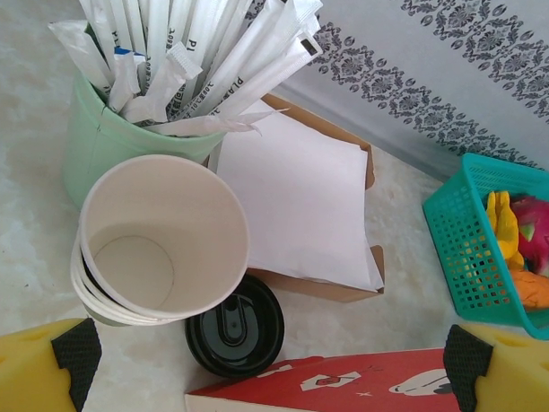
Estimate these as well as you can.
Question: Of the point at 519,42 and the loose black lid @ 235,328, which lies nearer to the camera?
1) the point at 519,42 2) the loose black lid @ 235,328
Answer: 2)

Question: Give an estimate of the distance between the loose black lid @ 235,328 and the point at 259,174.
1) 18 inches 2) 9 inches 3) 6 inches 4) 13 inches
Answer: 3)

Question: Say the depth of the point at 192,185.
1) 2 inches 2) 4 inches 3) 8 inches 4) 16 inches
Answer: 3)

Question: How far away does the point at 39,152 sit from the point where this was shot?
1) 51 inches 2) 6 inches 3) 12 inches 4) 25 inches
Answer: 3)

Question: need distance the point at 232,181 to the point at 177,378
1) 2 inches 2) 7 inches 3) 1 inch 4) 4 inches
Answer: 2)

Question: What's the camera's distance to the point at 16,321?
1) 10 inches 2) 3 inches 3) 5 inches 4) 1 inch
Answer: 1)

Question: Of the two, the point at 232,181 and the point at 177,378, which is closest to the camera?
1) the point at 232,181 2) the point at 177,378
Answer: 2)

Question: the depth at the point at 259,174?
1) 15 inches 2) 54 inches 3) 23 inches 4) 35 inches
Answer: 1)

